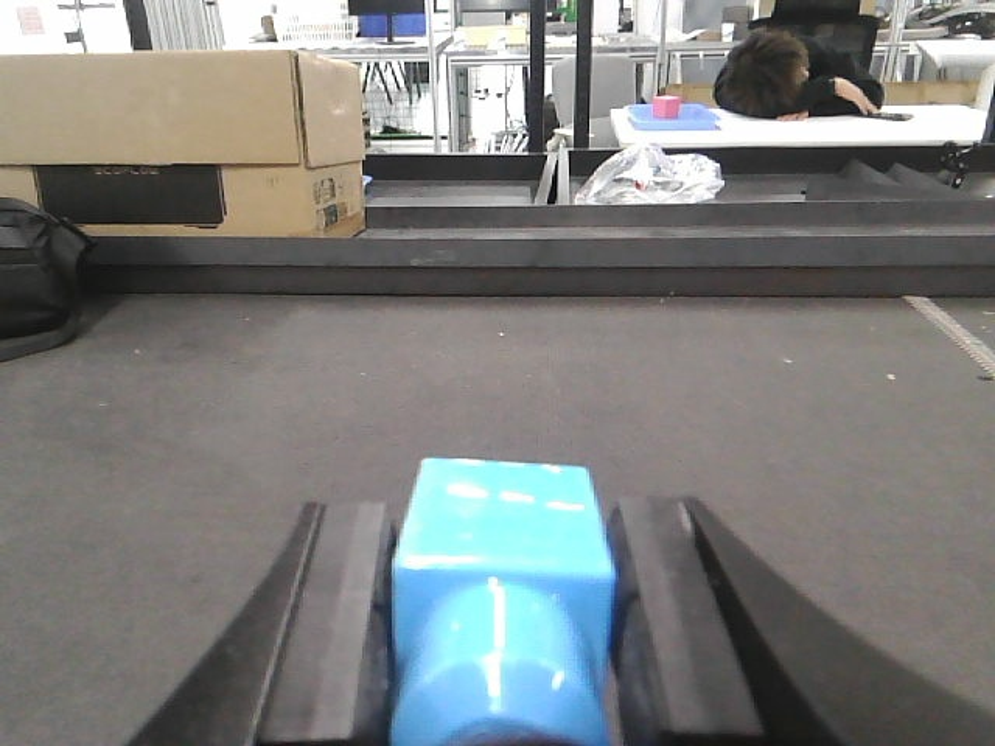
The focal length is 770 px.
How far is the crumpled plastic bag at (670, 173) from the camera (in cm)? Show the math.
Actual span ~ 25.0 cm
Edge pixels: (594, 173), (722, 173)
Span in pixels = 722 - 594 = 128 px
Depth = focal length * actual span / span in pixels = 770 * 25.0 / 128 = 150.4 cm
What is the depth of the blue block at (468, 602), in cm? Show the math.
Actual span ~ 2.7 cm
Edge pixels: (390, 601), (614, 604)
Span in pixels = sqrt((614 - 390)**2 + (604 - 601)**2) = 224 px
Depth = focal length * actual span / span in pixels = 770 * 2.7 / 224 = 9.3 cm
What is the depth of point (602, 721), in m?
0.086
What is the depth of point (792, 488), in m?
0.596
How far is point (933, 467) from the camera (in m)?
0.617
